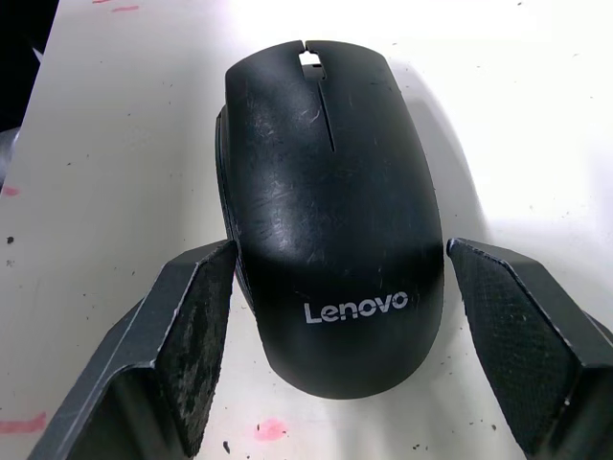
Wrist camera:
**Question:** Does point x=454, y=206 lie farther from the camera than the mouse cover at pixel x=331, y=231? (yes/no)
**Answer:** yes

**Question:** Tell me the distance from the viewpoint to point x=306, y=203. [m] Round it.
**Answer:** about 0.10 m

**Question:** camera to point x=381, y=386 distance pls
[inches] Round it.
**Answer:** about 4 in

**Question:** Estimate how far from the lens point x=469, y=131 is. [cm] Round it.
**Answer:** about 14 cm

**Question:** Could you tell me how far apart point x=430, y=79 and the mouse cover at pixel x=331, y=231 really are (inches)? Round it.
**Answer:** about 4 in

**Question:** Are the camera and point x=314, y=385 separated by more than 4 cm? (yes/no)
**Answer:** yes

